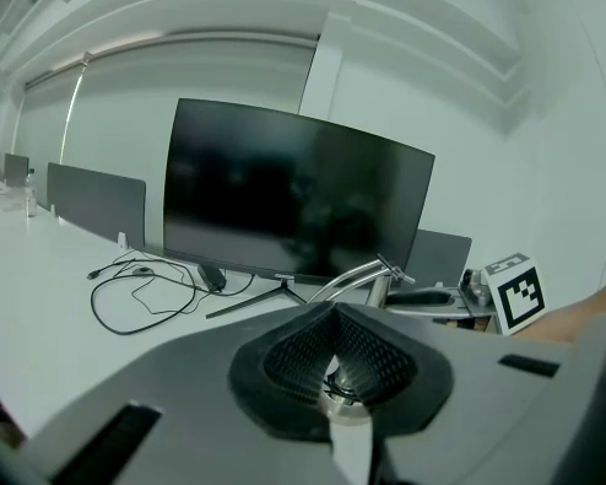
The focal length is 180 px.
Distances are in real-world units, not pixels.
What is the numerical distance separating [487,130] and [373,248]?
833mm

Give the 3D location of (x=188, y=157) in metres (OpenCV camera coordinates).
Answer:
(-0.247, -0.168, 0.342)

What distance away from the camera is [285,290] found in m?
0.527

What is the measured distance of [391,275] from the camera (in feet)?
0.664

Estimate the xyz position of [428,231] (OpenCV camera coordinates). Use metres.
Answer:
(0.410, -0.027, 0.522)

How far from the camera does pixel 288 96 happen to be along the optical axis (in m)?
0.652

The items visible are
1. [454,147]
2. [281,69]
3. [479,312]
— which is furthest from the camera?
[281,69]

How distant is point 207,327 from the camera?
0.379 metres

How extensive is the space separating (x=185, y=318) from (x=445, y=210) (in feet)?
2.984

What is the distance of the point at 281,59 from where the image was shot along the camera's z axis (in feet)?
1.968

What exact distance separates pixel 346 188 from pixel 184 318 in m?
0.456

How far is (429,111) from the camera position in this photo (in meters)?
0.493

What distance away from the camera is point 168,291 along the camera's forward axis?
0.453 m

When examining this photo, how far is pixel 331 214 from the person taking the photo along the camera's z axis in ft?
1.272

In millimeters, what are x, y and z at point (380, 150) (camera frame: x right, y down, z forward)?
(163, -196, 340)

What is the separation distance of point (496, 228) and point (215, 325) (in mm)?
1176

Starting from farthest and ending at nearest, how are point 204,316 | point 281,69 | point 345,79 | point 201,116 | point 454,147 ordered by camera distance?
1. point 281,69
2. point 454,147
3. point 345,79
4. point 204,316
5. point 201,116

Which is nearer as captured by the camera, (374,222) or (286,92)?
(374,222)

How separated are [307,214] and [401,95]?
0.594m

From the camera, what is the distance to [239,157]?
0.345 meters

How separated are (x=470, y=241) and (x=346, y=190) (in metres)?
0.579

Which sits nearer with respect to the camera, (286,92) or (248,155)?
(248,155)

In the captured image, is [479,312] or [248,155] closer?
[479,312]
